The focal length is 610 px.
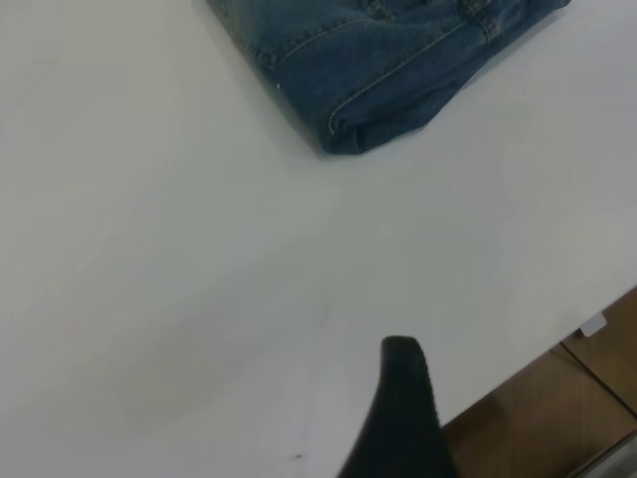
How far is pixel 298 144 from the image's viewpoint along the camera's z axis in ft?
1.60

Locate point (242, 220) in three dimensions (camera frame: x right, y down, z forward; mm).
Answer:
(-62, -19, 459)

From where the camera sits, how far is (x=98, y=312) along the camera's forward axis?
16.82 inches

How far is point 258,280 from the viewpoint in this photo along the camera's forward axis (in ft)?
1.45

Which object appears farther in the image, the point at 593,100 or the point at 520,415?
the point at 520,415

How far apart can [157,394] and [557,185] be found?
0.33 m

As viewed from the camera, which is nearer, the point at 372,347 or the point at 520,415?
the point at 372,347

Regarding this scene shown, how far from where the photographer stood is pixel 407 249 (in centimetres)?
45.4

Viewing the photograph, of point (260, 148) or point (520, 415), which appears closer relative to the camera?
point (260, 148)

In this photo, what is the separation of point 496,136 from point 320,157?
0.14 m

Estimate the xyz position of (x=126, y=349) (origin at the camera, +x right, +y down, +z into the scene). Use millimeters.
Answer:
(-135, 70, 417)

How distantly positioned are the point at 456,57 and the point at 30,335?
1.273 ft

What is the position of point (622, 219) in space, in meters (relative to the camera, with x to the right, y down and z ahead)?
(0.227, -0.020, 0.470)

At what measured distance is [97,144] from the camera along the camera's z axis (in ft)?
1.58

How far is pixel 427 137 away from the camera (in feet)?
1.63

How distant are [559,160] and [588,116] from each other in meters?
0.05

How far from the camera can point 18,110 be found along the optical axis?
0.49 m

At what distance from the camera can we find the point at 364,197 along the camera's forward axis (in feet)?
1.54

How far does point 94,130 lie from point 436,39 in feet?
0.94

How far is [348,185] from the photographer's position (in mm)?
473

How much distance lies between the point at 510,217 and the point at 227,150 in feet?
0.74
